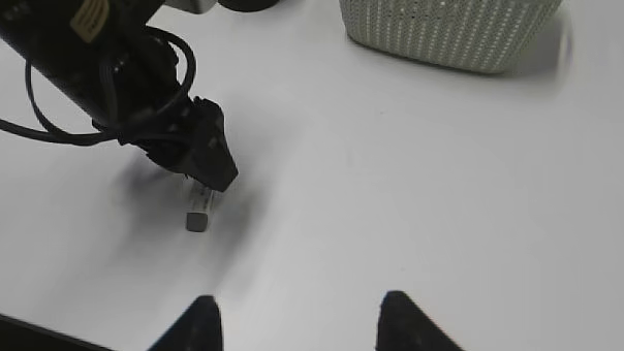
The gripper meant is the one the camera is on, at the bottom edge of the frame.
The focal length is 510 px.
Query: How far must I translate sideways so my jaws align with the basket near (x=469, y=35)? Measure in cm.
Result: Roughly 14.6 centimeters right.
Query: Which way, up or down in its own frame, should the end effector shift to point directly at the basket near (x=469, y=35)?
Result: Shift up.
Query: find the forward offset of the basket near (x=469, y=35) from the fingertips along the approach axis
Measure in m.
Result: 0.352 meters or so.
